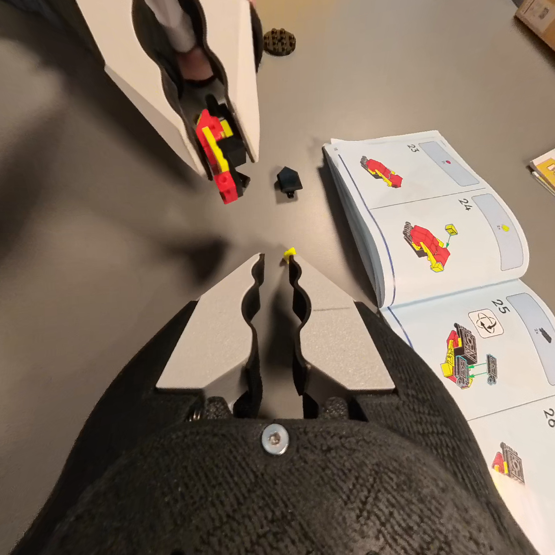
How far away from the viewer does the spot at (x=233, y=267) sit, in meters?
0.155 m
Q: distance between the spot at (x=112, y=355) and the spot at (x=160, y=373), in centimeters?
9.2 cm
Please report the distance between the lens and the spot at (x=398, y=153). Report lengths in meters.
0.180 m
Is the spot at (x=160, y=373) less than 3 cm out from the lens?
No
